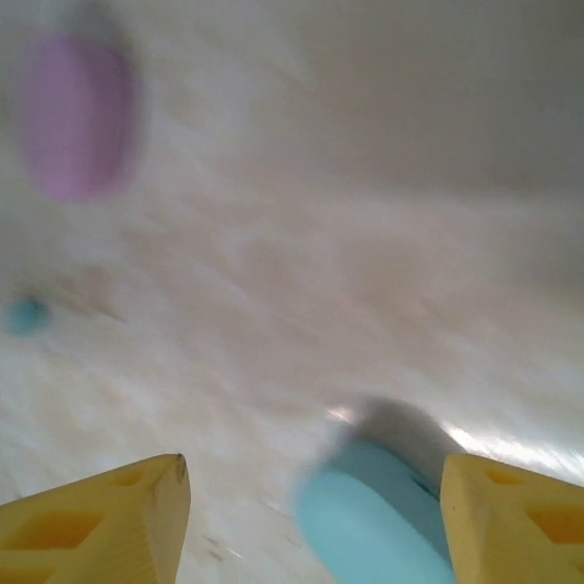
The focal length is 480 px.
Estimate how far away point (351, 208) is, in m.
0.145
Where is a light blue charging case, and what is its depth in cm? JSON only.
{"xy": [368, 511], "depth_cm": 13.9}
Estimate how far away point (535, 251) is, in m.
0.121
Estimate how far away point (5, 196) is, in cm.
24.0
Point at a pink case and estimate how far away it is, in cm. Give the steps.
Pixel: (78, 108)
Endpoints: (73, 201), (83, 38)
Apparent size = √((83 - 73)² + (201 - 38)²) = 163 px
Actual size ≈ 5.8 cm
Depth = focal length × actual size / apparent size = 480 × 5.8 / 163 = 17.1 cm
